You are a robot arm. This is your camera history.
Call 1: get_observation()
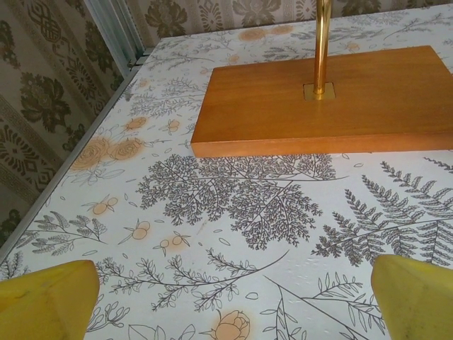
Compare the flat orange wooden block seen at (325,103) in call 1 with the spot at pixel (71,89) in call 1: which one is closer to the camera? flat orange wooden block seen at (325,103) in call 1
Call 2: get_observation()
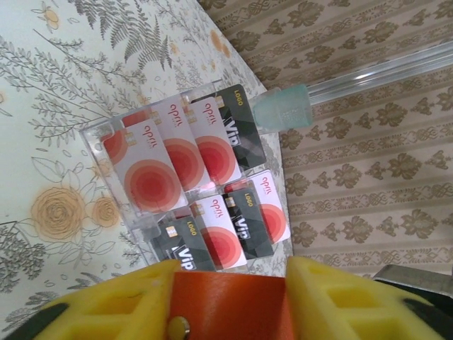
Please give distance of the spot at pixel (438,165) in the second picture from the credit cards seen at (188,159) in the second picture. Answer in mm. 652
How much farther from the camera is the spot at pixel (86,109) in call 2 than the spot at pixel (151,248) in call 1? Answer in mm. 54
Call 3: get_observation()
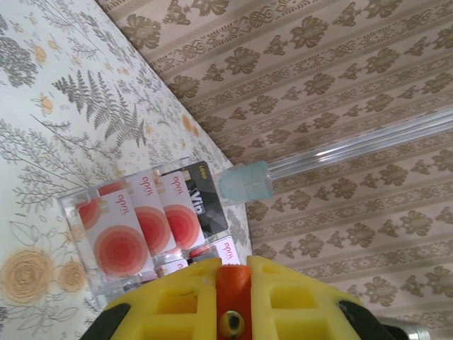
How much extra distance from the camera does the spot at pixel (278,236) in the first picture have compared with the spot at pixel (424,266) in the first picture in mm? 99
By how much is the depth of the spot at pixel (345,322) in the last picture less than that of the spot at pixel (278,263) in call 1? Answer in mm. 111
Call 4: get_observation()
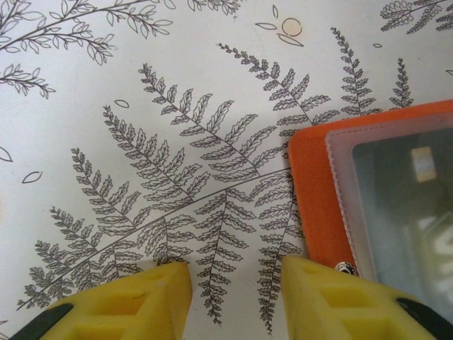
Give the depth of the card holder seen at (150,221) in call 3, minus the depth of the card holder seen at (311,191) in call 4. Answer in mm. 192
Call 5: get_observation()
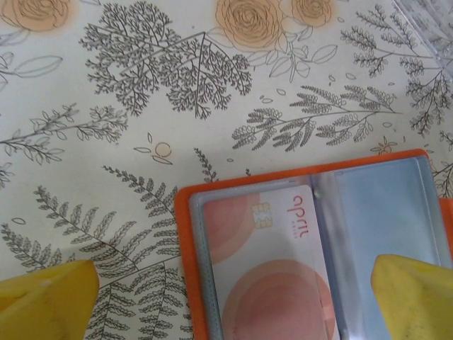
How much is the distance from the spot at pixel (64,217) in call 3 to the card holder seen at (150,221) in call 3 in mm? 80
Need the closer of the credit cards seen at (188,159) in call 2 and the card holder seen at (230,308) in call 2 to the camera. card holder
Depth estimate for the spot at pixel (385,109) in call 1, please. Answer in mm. 212
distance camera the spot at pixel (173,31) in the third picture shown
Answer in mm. 482
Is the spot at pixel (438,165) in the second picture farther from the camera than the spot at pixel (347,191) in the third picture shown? no
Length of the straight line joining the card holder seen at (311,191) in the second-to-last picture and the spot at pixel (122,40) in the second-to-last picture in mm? 85
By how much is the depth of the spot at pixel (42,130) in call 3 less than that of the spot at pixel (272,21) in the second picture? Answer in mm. 301
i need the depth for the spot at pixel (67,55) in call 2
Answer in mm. 236
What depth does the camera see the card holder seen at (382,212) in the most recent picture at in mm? 143
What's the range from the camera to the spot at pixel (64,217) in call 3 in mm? 259
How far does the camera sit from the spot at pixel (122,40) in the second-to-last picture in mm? 98
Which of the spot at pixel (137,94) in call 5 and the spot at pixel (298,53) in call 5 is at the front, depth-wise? spot at pixel (137,94) in call 5
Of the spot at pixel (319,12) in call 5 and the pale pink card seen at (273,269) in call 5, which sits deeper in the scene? spot at pixel (319,12) in call 5
